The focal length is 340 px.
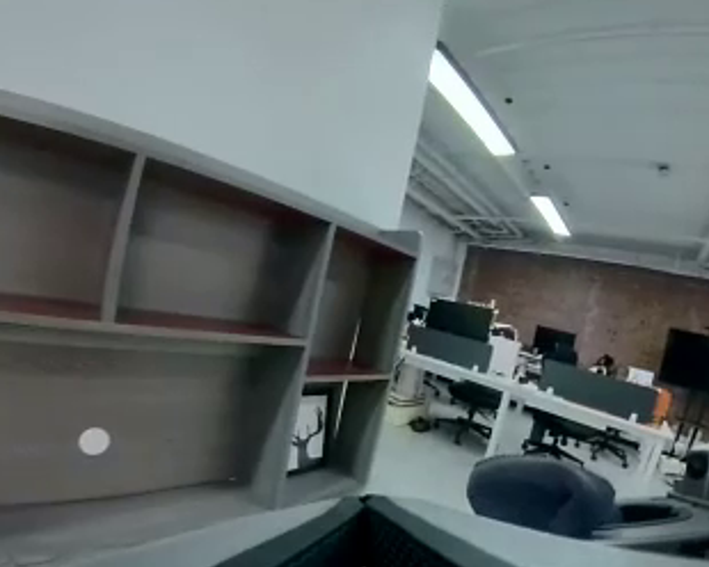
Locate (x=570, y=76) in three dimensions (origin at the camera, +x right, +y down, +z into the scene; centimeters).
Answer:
(148.3, -150.3, 203.7)

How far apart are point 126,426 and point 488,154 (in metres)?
3.778

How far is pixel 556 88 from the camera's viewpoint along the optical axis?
2.202 meters

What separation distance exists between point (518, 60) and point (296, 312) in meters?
2.501

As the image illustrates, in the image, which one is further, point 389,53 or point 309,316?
point 389,53

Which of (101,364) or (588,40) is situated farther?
(588,40)

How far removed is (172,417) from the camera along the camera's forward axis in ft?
1.819

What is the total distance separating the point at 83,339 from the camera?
1.445 feet

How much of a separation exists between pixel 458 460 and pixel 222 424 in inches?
98.36

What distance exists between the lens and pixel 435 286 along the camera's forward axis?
4.882 metres

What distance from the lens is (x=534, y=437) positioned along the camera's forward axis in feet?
10.260

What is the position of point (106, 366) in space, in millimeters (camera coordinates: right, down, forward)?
(-394, 122, 473)

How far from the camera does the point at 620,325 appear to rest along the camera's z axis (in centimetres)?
418.2

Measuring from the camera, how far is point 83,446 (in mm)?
444

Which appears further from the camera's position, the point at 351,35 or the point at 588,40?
the point at 588,40

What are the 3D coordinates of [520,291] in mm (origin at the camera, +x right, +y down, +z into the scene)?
(2624, 86, 5142)

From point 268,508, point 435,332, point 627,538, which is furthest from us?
point 435,332

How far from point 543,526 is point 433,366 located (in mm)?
2751

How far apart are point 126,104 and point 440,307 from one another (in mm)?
2884

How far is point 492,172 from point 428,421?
2854mm

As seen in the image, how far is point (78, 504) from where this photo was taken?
423 millimetres

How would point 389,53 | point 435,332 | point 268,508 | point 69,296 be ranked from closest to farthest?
1. point 69,296
2. point 268,508
3. point 389,53
4. point 435,332

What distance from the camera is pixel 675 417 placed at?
3.273 m
